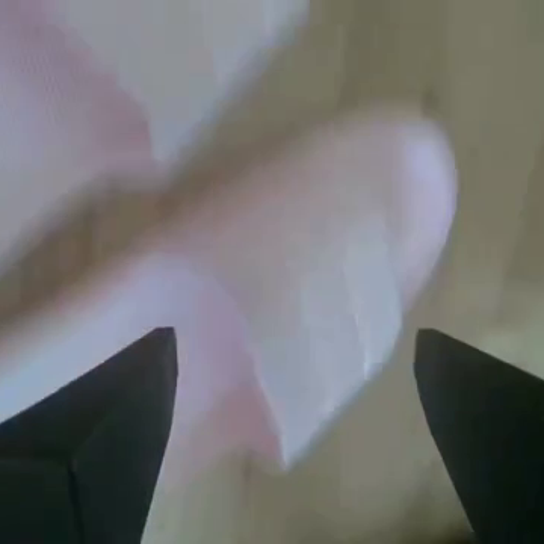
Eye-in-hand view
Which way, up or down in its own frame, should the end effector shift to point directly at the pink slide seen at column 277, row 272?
Down

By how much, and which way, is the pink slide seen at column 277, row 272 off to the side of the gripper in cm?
Left 0.4 cm

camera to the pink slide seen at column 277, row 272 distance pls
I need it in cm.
22.0 cm

